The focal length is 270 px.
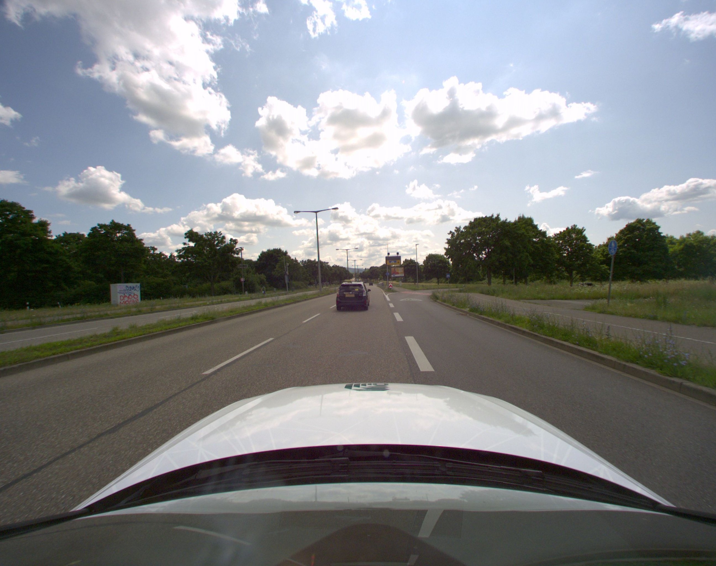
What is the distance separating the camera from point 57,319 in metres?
13.2

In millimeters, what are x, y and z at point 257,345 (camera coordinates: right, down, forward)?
(-2515, 1515, 6412)

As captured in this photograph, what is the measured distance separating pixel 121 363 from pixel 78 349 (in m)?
1.66

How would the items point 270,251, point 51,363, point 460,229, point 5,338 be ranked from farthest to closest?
point 270,251 → point 460,229 → point 5,338 → point 51,363

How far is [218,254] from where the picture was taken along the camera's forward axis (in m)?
46.8

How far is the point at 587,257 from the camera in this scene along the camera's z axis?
49128mm

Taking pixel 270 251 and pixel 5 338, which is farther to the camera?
pixel 270 251

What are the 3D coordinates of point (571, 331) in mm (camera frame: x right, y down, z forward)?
(4851, 1147, 6246)

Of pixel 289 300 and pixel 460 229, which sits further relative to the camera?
pixel 460 229

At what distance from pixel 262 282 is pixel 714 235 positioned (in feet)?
283

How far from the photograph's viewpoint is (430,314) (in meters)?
12.4

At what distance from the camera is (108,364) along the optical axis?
16.7 ft

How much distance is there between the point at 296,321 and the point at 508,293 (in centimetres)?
1710

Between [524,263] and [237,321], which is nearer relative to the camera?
[237,321]

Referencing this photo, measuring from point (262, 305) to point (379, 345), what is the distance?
427 inches

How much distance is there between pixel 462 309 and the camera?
13585mm

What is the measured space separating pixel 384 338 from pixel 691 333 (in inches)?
280

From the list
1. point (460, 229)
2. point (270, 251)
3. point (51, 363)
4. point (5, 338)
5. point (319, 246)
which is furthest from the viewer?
point (270, 251)

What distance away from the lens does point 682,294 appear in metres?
12.5

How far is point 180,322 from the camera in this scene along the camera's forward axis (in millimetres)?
9033

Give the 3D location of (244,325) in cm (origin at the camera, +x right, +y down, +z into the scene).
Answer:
(-432, 158, 973)

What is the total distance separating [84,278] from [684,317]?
225 ft

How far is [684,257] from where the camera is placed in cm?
4652
